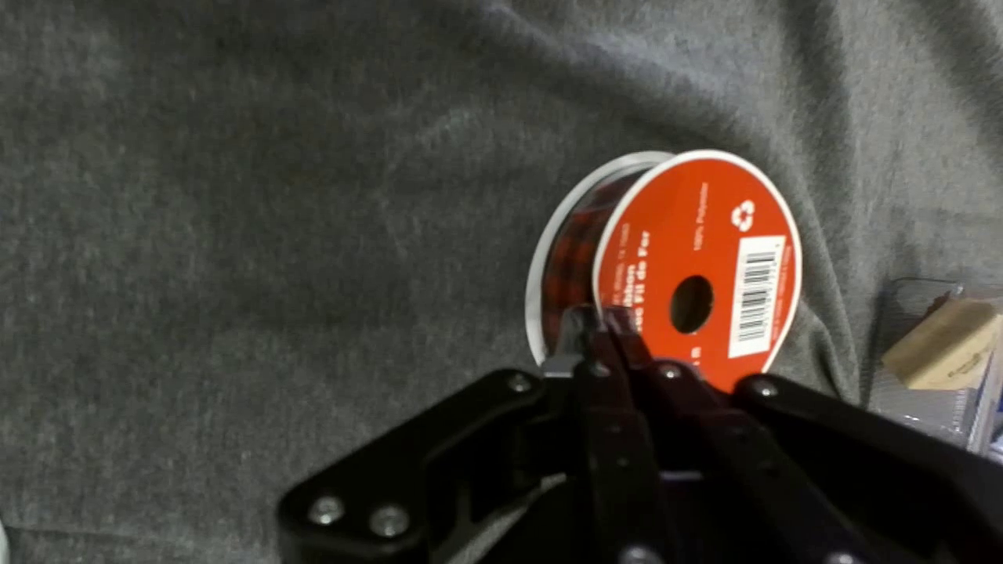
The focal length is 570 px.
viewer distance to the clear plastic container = 345 mm
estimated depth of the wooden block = 259 mm
